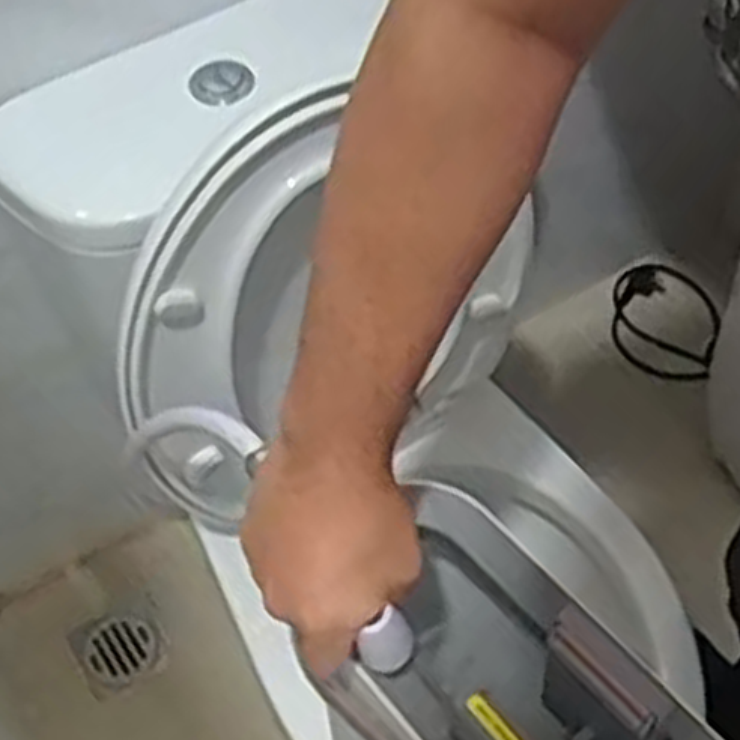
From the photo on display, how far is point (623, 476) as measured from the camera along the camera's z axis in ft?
4.90

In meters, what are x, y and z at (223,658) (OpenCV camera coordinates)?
(-0.168, 0.330, 1.384)

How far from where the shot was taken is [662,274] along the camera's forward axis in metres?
1.58

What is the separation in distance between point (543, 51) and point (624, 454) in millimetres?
1101

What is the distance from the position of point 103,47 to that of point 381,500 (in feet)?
1.85

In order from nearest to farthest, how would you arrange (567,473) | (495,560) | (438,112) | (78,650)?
(438,112) → (495,560) → (567,473) → (78,650)

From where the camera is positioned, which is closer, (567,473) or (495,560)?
(495,560)

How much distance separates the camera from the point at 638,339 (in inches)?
61.19

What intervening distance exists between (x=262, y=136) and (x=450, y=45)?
290 mm

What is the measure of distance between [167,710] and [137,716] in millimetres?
33

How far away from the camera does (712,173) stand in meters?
1.60

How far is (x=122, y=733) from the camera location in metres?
1.32

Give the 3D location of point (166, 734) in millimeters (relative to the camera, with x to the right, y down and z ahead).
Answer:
(-225, 403, 1334)

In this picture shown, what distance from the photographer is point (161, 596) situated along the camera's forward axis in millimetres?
1383

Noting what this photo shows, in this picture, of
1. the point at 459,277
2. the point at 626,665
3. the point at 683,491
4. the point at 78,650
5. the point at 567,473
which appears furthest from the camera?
the point at 683,491

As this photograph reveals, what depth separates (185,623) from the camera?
1380 millimetres

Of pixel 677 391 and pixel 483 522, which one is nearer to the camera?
pixel 483 522

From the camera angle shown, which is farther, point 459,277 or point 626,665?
point 626,665

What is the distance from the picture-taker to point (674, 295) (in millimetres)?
1574

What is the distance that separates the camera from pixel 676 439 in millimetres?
1509

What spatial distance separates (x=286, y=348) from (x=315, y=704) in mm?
290

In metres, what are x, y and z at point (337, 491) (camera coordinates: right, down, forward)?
(-0.016, 0.059, 0.584)

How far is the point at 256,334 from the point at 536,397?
2.274ft
